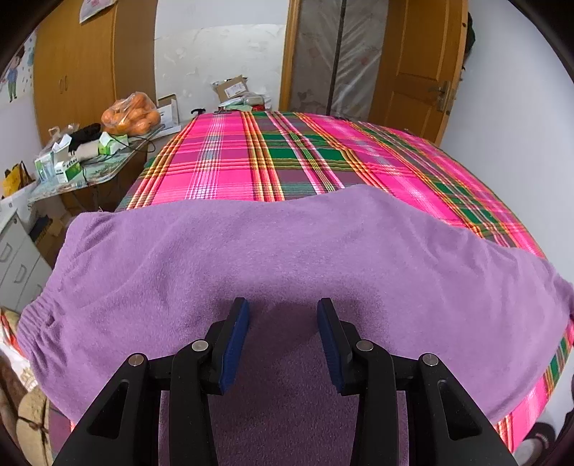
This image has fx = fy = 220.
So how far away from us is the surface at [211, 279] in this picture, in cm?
13.2cm
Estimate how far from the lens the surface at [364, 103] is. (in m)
1.613m
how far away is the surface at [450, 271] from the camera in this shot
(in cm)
15.3cm
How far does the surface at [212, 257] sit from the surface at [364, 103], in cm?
211.5cm
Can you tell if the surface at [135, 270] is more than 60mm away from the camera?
yes
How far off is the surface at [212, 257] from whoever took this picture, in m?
0.142m
